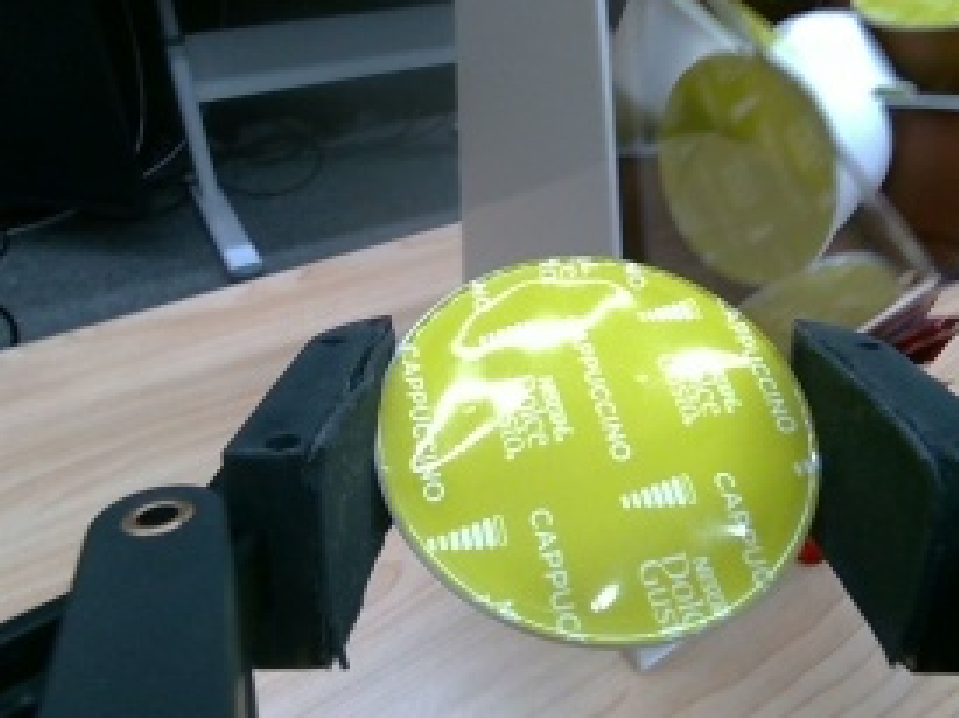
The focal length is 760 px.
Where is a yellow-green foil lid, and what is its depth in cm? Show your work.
Pixel: (596, 439)
Edge pixels: (379, 451), (817, 451)
Size in pixels = 817 - 379 = 438 px
True size ≈ 4.9 cm
Distance from the camera = focal length · true size / size in pixels = 760 · 4.9 / 438 = 8.5 cm
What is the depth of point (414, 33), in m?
1.867
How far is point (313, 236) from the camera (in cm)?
169.0
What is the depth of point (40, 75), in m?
1.336
